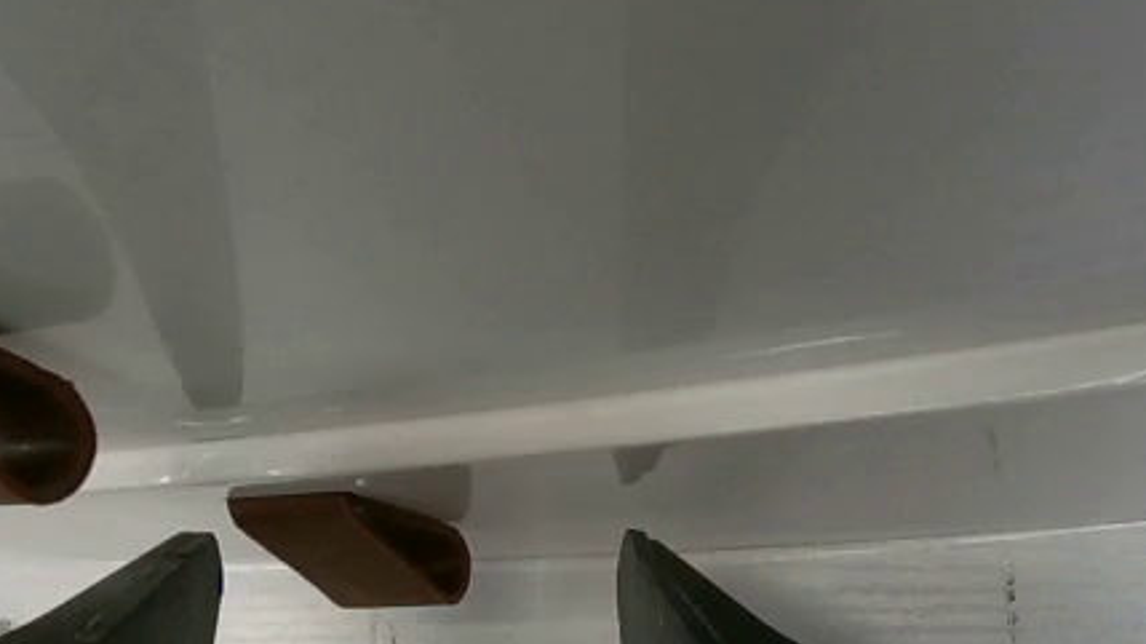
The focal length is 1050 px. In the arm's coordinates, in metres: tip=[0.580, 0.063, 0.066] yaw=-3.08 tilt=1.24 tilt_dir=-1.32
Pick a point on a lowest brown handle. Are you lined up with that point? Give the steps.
Lowest brown handle: at (353, 549)
Spot straight below the gripper: (416, 565)
Error right in the picture ≈ -0.006 m
Error up in the picture ≈ 0.001 m
Picture right, in the arm's axes = (cos(yaw), sin(yaw)) = (cos(-3.08), sin(-3.08)) = (-0.998, -0.062)
Picture up, in the arm's axes = (-sin(yaw), cos(yaw)) = (0.062, -0.998)
Move = error right × picture right + error up × picture up = -0.006 × (-0.998, -0.062) + 0.001 × (0.062, -0.998) = (0.006, -0.001) m
New position = tip + move = (0.580, 0.063) + (0.006, -0.001) = (0.586, 0.062) m
Length of the move = √(0.006² + (-0.001)²) = 0.006 m
Lined up (within 0.02 m)? 0.006 < 0.02, so yes
